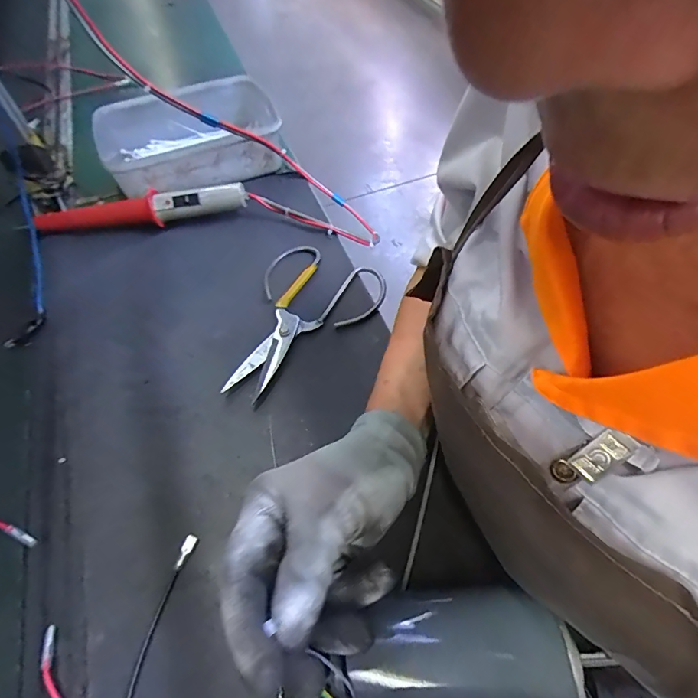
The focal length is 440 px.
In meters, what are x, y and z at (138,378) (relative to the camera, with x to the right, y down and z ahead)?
(-0.201, 0.028, 0.419)

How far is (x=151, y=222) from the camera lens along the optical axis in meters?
0.538

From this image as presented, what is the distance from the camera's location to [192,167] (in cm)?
54.4

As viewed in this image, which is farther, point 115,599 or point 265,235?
point 265,235

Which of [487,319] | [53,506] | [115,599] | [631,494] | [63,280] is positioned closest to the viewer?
[631,494]

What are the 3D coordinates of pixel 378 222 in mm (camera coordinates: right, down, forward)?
(108, -463, 1608)

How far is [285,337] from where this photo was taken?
0.430 m

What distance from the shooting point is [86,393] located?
42.0 centimetres

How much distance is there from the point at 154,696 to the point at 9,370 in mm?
334

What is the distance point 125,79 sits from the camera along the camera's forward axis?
2.788ft

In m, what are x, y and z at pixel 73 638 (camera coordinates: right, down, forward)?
(-0.189, 0.199, 0.303)

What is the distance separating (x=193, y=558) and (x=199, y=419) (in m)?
0.118

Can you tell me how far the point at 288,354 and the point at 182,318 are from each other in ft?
0.423

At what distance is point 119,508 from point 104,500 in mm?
17

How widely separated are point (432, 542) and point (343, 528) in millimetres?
128

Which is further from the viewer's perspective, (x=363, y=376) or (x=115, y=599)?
(x=363, y=376)

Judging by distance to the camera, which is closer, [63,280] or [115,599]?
[115,599]

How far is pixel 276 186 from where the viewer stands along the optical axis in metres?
0.592

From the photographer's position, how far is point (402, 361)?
32.0 centimetres

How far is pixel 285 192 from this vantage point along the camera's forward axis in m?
0.581

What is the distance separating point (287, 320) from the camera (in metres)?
0.443

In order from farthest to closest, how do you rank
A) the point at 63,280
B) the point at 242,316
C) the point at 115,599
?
the point at 63,280, the point at 242,316, the point at 115,599

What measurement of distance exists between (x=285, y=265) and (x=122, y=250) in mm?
199
